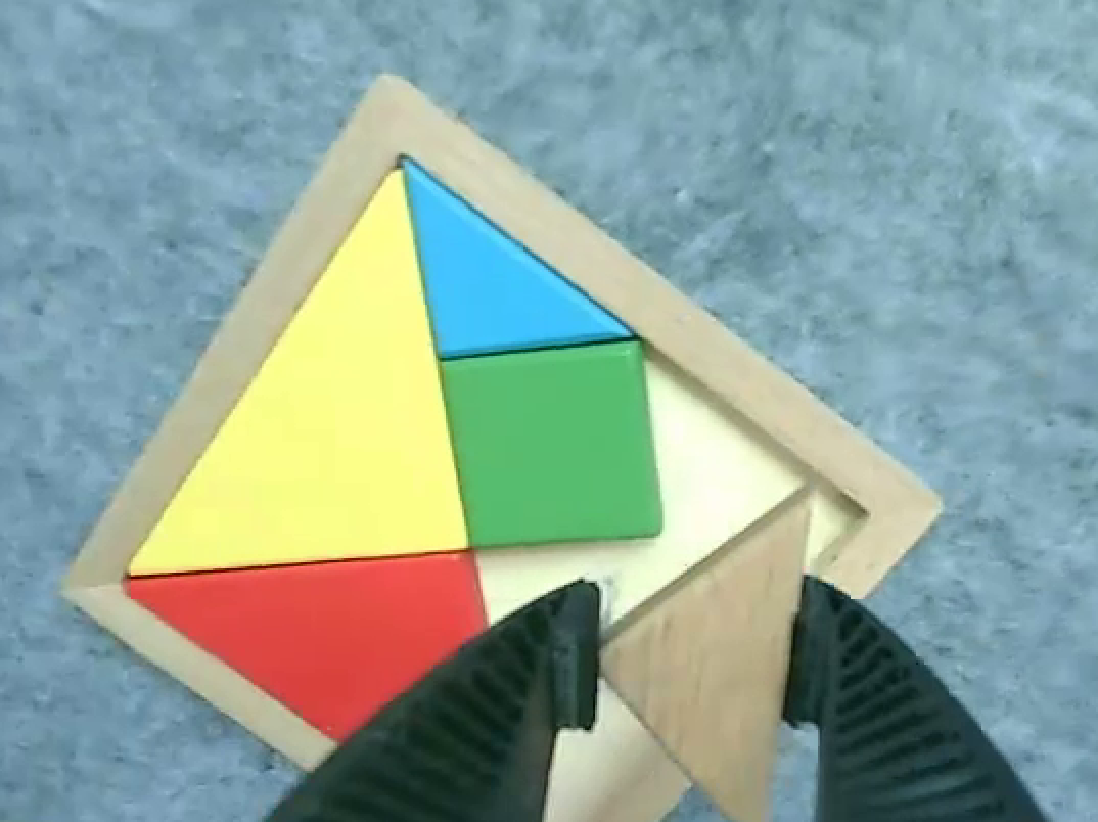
**Question:** Horizontally, relative to the red triangle at (334, 638), is the green square left or right in the picture?
**Answer:** right

**Question:** Is the green square down or up from the red triangle at (334, 638), going by the image?
**Answer:** up

**Question:** To land on the blue triangle at (497, 301), should the green square move up or down on screen?
**Answer:** up

**Question:** Quick check: is the green square too wide for fingers that open to 8cm? Reply YES or NO.
**Answer:** NO

